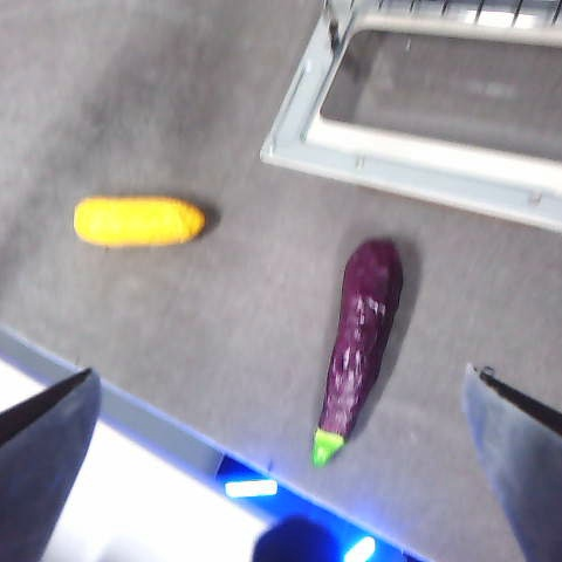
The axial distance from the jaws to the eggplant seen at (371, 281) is 22.4 centimeters.
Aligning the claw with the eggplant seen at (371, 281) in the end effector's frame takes 5.8 centimeters to the right and 6.1 centimeters down.
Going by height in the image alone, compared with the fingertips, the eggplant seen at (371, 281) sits higher.
